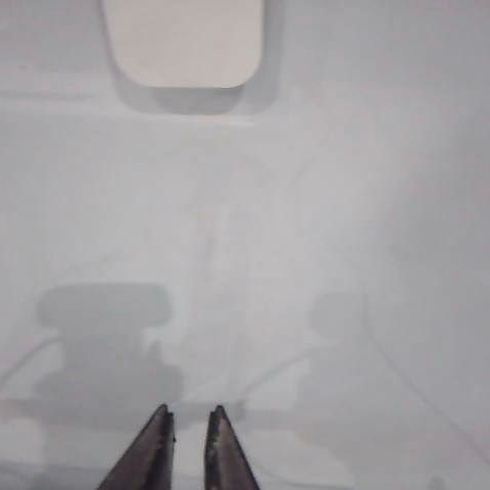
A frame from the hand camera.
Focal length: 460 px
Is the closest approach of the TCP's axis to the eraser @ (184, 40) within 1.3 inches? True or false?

False.

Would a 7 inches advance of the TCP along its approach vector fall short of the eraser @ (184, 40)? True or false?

False.

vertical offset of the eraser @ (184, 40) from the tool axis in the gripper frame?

Up: 2.1 inches.

